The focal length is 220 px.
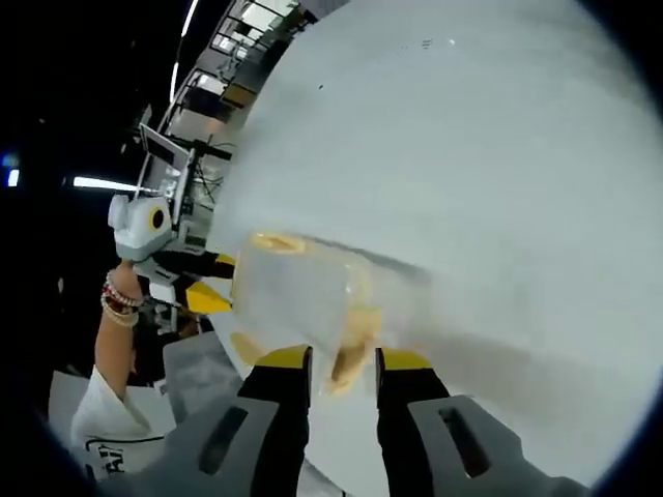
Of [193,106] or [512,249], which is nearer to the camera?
[512,249]

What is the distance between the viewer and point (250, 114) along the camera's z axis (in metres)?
0.657

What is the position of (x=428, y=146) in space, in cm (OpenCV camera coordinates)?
(8.0, -9.5, 17.0)

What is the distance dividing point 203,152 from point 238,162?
33.2cm

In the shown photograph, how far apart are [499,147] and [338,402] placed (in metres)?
0.282

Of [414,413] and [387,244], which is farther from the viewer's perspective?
[387,244]

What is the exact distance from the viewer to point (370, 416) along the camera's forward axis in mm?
165

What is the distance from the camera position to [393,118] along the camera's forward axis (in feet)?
0.657

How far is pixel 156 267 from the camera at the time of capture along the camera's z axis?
187mm

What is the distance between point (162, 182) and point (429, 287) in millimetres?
5665

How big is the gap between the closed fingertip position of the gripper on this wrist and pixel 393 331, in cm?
5.5

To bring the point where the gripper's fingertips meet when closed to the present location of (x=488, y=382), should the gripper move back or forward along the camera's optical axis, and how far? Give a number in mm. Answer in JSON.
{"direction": "back", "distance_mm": 20}

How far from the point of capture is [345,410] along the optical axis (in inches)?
7.29

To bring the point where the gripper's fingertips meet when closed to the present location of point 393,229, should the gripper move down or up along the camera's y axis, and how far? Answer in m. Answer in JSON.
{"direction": "up", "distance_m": 0.075}

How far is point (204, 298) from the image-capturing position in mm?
187

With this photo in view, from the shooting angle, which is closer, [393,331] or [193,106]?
[393,331]

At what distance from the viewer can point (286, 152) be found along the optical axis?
352 mm

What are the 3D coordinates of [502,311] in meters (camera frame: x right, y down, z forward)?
(0.110, 0.040, 0.114)

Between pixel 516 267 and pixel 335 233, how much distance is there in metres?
0.177

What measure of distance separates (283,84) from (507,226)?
660 mm

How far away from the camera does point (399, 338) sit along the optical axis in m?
0.165

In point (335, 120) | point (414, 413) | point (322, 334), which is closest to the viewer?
point (414, 413)

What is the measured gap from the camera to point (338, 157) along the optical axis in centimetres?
25.2

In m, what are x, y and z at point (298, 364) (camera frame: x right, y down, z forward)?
(-0.018, 0.049, 0.085)

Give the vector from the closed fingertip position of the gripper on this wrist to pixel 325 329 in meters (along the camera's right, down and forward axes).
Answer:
(-0.025, 0.026, 0.092)

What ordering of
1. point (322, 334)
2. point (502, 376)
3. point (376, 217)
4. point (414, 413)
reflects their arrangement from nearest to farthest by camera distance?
1. point (414, 413)
2. point (502, 376)
3. point (376, 217)
4. point (322, 334)

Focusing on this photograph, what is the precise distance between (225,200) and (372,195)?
54.3 cm
